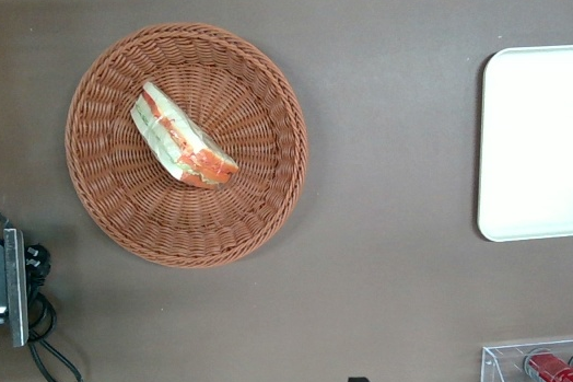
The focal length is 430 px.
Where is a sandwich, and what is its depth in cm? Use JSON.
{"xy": [180, 138], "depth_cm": 45.9}
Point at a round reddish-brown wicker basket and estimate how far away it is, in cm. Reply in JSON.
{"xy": [231, 208], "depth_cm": 57.4}
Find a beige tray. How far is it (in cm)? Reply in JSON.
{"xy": [557, 142], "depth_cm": 59.8}
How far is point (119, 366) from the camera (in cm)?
62.8
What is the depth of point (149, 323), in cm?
61.6
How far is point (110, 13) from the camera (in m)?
0.524
